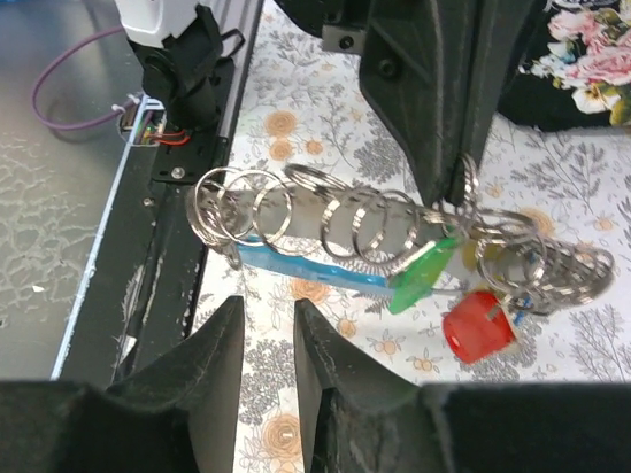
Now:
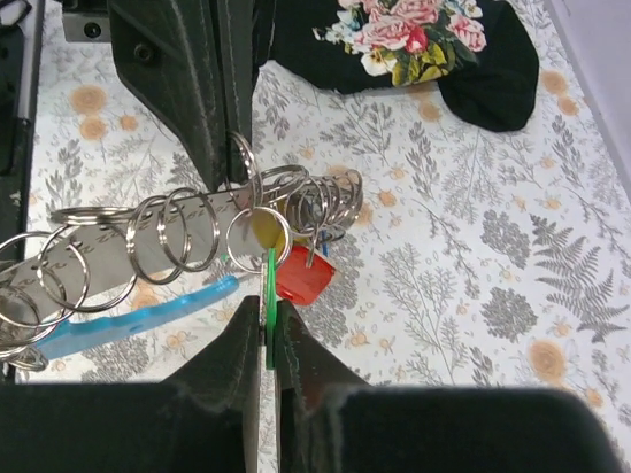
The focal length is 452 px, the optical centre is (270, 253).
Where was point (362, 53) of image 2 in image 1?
[575, 88]
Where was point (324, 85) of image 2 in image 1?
[523, 121]
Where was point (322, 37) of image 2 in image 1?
[527, 70]
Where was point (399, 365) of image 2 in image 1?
hidden
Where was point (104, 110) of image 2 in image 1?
[293, 134]
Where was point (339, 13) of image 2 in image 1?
[551, 45]
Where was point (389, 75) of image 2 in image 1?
[606, 113]
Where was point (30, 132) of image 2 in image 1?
[227, 149]
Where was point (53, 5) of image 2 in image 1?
[262, 40]
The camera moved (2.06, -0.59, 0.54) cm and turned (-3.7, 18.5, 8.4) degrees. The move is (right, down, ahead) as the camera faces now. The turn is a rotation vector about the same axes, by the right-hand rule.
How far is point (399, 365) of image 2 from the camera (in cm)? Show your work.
Match in image 1: hidden, so can't triangulate
Depth ≈ 44.5 cm
